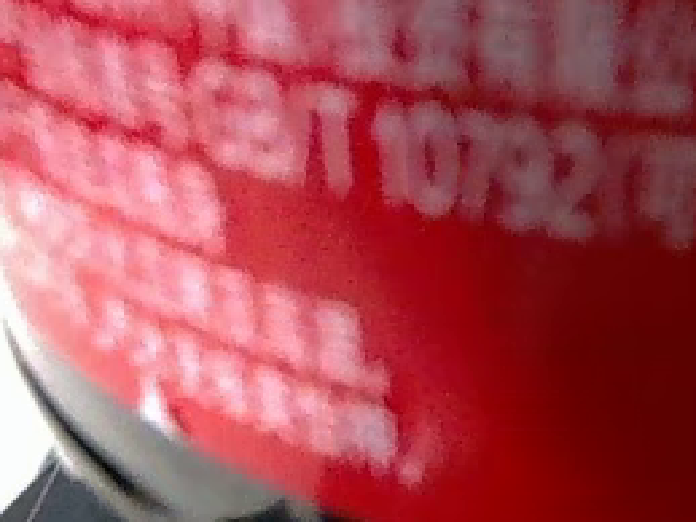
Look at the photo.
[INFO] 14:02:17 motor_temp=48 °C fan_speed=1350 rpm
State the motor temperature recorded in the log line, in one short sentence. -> The motor temperature is 48 °C.
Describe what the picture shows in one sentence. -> A blurry close-up of a curved red surface with rows of white printed text, with a pale grey rim at the lower left.
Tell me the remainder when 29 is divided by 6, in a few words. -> The remainder is 5.
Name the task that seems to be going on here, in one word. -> Inspecting
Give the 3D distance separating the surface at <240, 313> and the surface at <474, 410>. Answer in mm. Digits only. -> 13
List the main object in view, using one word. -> Container
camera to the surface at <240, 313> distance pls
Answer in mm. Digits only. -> 53
